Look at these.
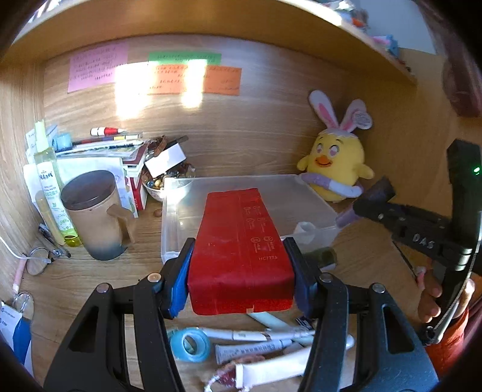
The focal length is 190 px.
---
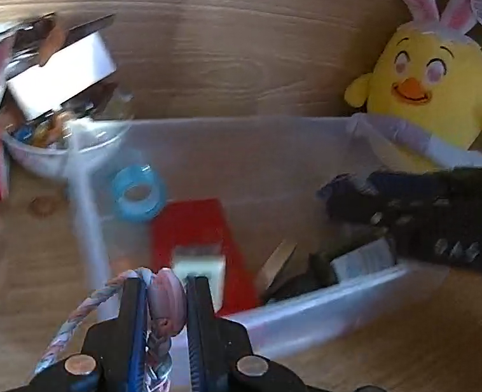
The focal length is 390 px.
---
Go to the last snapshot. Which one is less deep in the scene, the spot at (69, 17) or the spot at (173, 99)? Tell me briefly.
The spot at (69, 17) is closer.
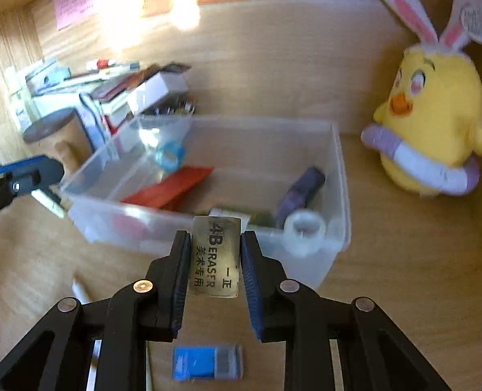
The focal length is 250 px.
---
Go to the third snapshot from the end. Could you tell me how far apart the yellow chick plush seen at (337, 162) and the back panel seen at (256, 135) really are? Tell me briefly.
Just about 19.6 centimetres.
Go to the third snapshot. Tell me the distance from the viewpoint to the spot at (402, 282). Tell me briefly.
About 18.6 centimetres.
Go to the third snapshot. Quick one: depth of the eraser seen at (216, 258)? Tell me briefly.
The eraser seen at (216, 258) sits about 11.7 centimetres away.
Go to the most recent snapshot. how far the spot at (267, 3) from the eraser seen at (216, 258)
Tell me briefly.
Just about 32.8 centimetres.
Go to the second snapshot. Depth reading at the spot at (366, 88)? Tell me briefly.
Maybe 45.5 centimetres.
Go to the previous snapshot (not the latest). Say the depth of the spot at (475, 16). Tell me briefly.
Somewhere near 36.0 centimetres.
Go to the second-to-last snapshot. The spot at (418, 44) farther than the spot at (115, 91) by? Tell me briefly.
That's about 6.8 centimetres.
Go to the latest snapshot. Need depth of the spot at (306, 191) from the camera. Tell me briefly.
Looks like 25.1 centimetres.
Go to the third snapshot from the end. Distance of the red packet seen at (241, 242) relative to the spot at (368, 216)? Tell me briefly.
Just about 14.6 centimetres.
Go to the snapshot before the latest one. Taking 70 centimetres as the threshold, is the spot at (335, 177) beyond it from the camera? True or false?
false
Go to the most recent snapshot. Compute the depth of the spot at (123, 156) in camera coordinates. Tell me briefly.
Close to 28.9 centimetres.
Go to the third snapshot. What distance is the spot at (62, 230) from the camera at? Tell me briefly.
26.4 centimetres from the camera.
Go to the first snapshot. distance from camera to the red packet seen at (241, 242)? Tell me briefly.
It's 10.9 centimetres away.
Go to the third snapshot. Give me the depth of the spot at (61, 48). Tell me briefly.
Estimated at 35.2 centimetres.
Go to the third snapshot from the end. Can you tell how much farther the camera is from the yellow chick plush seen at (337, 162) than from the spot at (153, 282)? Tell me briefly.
It's 29.7 centimetres deeper.
